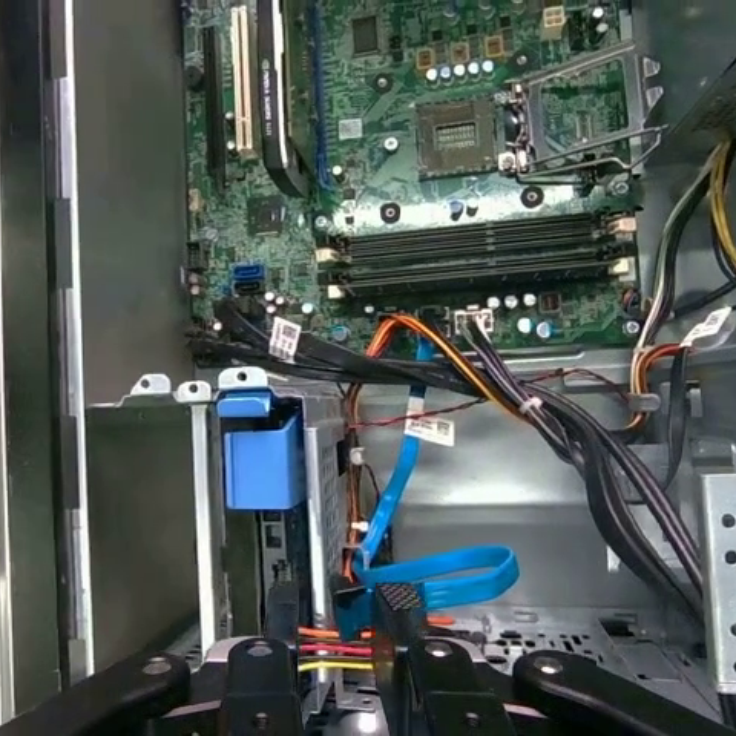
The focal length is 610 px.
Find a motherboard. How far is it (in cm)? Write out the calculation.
Location: (419, 157)
Endpoints: (189, 174), (630, 174)
Size in pixels = 630 - 189 = 441 px
Actual size ≈ 24.5 cm
Depth = focal length × actual size / size in pixels = 610 × 24.5 / 441 = 33.9 cm
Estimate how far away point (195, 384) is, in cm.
21.1
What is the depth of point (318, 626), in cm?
20.6
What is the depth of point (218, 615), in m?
0.212
